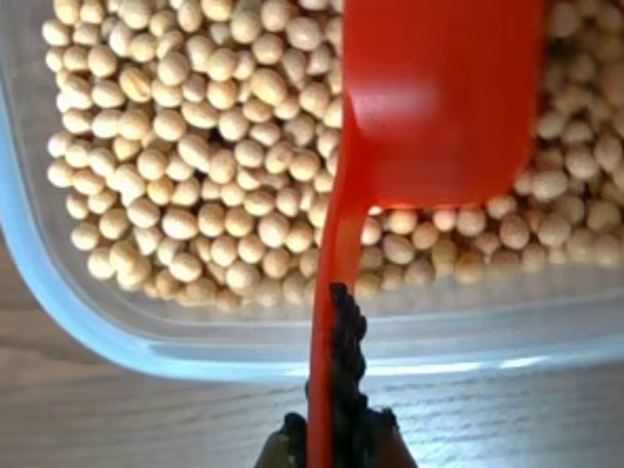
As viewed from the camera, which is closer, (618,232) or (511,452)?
(618,232)

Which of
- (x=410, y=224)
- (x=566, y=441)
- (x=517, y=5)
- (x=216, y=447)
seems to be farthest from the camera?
(x=216, y=447)

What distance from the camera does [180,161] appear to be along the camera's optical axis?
14.5 cm

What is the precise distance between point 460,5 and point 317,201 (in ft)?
0.158

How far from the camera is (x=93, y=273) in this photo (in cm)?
15.1

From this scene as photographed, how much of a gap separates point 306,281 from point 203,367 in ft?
0.092

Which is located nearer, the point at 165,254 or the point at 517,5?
the point at 517,5

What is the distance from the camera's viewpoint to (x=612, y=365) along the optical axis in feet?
0.619

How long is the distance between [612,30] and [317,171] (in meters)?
0.061

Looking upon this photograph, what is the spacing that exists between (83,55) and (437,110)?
0.260ft

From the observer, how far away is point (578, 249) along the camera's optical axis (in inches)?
5.04

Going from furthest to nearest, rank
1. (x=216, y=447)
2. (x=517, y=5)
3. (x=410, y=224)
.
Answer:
(x=216, y=447), (x=410, y=224), (x=517, y=5)

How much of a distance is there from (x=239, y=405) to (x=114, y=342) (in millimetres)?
87

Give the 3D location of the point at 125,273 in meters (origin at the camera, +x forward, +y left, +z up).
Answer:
(0.149, 0.041, -0.008)

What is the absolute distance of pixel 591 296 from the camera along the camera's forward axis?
124 millimetres

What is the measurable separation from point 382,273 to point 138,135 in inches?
2.29

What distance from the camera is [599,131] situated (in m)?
0.127

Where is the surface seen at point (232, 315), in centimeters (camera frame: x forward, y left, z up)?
(14.8, 1.7, -1.7)

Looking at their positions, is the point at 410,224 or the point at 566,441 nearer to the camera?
the point at 410,224

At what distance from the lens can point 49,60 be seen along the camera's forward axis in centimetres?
14.9

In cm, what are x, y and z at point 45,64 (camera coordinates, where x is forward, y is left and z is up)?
(14.8, 5.8, 3.7)

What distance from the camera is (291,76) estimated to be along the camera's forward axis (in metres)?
0.137

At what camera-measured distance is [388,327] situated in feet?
0.443
